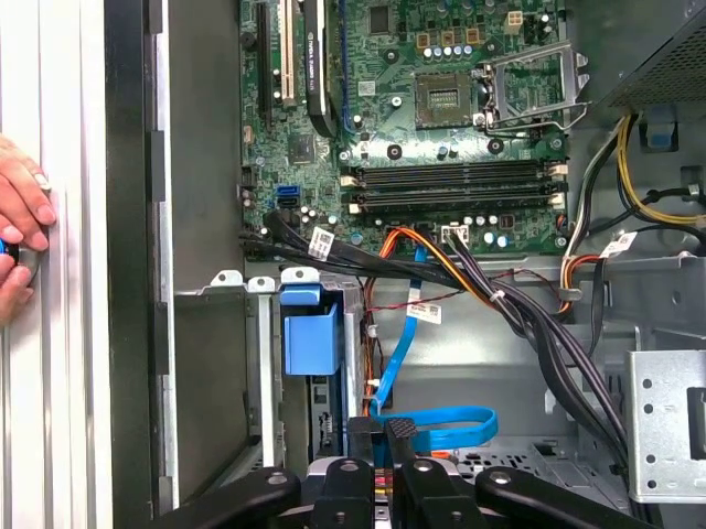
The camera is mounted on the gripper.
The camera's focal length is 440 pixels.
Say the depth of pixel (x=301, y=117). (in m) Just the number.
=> 0.342
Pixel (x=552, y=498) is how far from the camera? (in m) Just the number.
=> 0.101
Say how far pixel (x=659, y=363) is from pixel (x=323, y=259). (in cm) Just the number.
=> 17.7
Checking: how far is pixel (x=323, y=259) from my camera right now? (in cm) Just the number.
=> 27.3
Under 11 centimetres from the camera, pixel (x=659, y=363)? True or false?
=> False
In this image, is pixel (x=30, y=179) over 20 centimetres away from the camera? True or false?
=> True
